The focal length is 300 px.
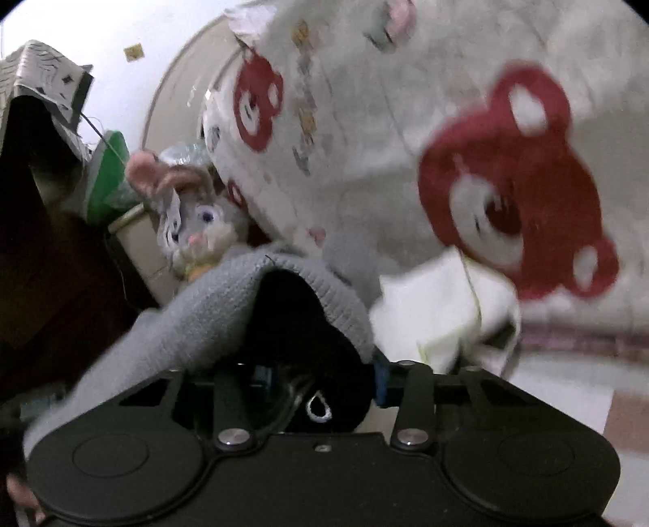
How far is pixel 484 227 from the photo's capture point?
11.88 inches

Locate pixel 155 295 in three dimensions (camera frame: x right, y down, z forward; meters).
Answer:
(-0.412, 0.044, 0.662)

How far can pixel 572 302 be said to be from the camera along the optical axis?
25.2cm

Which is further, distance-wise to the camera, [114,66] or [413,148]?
[114,66]

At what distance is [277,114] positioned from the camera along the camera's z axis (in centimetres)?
47.5

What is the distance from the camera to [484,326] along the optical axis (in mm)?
224

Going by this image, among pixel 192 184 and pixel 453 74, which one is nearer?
pixel 453 74

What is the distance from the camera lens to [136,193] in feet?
1.969

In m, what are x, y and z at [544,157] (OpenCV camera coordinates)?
(0.197, -0.108, 0.205)

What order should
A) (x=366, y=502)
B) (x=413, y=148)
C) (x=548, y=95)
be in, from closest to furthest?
(x=366, y=502) < (x=548, y=95) < (x=413, y=148)

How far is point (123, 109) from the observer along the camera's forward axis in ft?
2.523

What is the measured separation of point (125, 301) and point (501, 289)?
70.4 cm

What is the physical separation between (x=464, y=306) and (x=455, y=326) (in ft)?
0.067

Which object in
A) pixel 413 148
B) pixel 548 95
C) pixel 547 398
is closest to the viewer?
pixel 548 95

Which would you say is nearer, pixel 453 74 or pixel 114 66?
pixel 453 74

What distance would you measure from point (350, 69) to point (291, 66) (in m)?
0.142

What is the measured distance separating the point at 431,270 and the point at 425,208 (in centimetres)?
12.1

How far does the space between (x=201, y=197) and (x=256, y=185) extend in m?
0.122

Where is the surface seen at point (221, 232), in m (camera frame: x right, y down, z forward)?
(-0.207, -0.092, 0.587)

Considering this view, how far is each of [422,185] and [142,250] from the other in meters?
0.634

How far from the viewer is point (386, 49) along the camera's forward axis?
0.263 m

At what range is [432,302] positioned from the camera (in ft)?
0.768

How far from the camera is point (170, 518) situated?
0.033m
